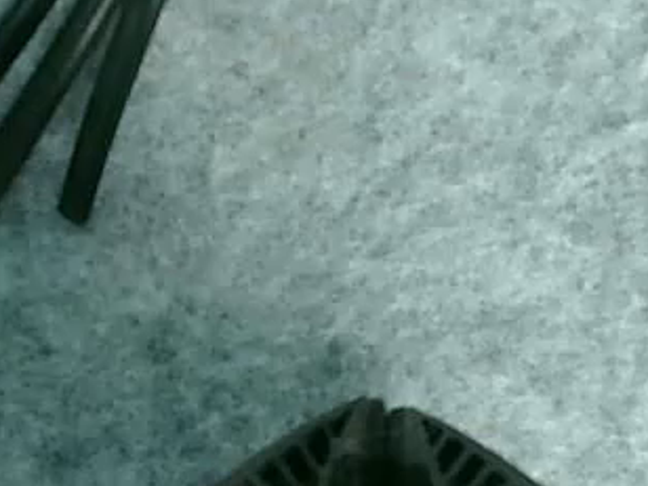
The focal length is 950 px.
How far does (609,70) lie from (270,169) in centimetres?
5.5

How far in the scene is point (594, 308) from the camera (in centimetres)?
13.8

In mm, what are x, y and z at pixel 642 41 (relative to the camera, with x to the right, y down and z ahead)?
(50, -32, 144)

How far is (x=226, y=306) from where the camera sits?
0.145 metres

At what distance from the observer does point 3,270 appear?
0.492 feet

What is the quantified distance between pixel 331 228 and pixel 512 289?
2.9 cm

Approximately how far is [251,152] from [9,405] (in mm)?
51

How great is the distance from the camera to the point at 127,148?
151 mm

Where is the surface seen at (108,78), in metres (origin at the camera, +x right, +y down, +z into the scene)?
(-0.032, -0.025, 0.150)

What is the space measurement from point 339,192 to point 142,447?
0.154 ft

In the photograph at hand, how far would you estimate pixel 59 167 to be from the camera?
0.152 m

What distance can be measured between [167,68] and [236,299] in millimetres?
38

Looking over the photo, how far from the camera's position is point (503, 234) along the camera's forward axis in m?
0.142

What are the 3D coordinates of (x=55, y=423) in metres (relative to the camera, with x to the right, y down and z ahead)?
(-0.038, 0.026, 0.145)

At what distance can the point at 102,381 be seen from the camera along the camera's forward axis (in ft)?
0.477

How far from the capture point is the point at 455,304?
0.141 metres

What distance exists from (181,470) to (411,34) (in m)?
0.074

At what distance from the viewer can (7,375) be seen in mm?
147
